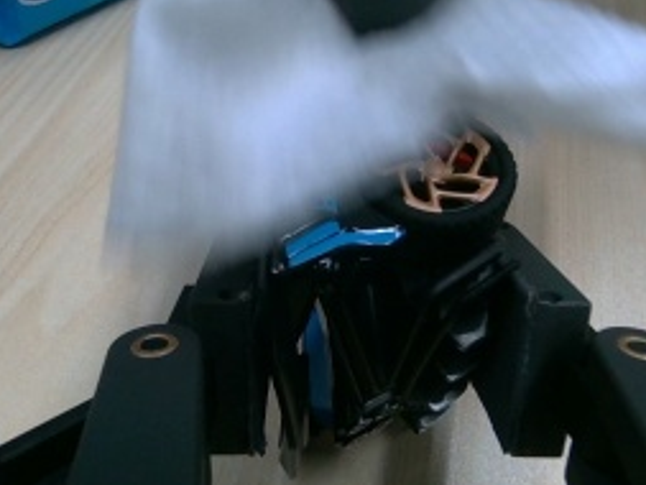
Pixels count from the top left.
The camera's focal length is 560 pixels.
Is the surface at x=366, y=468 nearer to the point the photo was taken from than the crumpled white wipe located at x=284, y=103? Nope
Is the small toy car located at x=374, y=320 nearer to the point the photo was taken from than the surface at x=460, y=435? Yep
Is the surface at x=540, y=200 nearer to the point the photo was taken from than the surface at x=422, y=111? Nope
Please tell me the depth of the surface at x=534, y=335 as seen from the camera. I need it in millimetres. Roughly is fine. 68 millimeters
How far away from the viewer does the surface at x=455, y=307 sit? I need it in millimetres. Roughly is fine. 78 millimeters
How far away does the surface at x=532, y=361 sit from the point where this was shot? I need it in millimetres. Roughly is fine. 71 millimeters
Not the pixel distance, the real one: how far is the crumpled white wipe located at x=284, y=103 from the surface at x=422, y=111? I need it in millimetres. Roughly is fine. 17 millimeters
